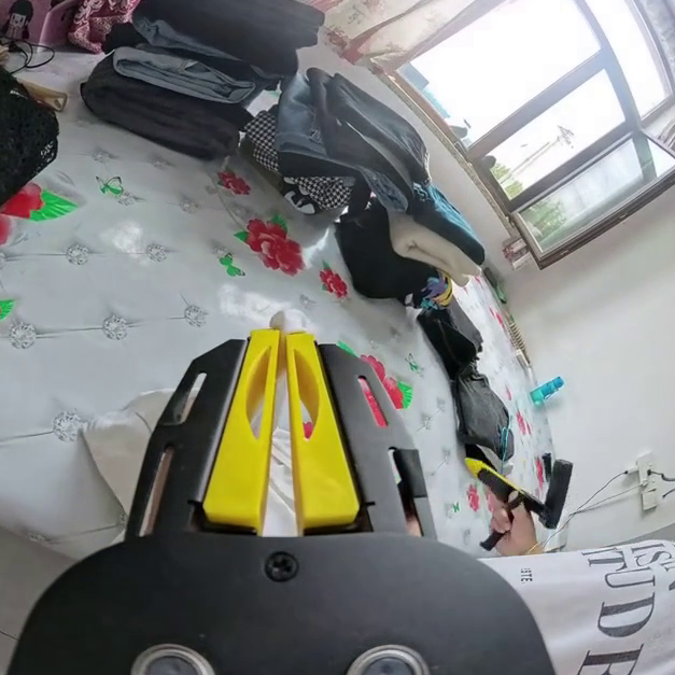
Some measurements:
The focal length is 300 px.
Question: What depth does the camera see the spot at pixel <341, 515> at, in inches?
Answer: roughly 2.5 in

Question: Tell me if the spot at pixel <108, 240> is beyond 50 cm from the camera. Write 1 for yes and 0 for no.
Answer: 0

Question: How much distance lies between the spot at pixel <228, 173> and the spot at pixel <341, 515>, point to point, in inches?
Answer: roughly 26.6 in

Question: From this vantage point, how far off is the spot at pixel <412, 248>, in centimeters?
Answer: roughly 70.3 cm

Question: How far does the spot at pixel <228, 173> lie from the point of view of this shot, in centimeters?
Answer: roughly 56.4 cm

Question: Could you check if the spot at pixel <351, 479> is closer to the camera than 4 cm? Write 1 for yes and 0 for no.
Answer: 0

